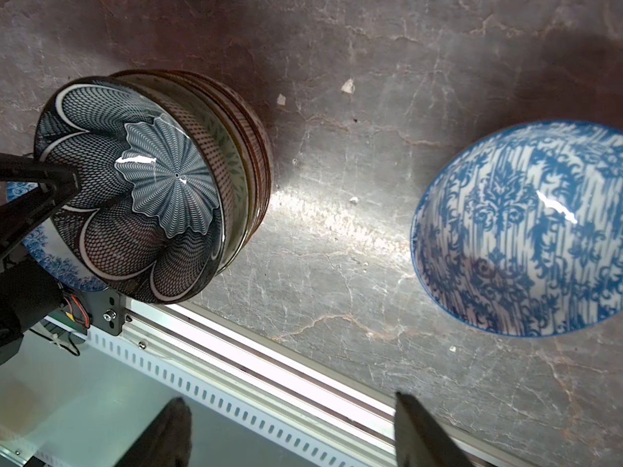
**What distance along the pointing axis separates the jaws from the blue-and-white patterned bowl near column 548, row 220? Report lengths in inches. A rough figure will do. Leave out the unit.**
5

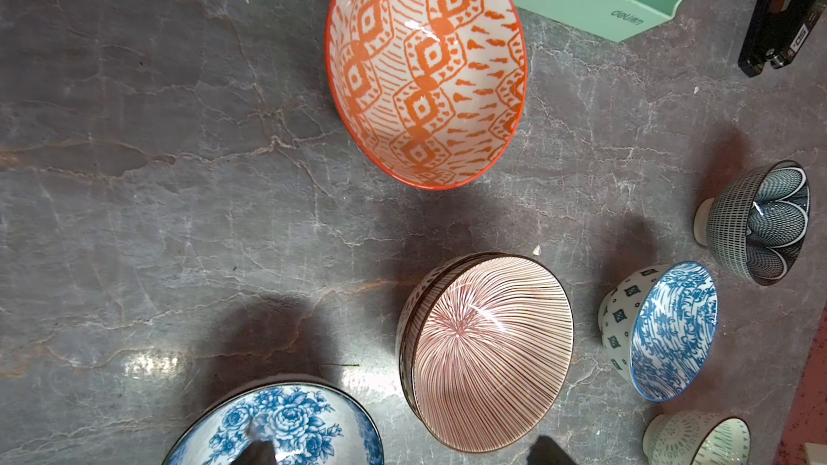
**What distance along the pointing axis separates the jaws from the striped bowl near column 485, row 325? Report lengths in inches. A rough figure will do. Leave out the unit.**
5

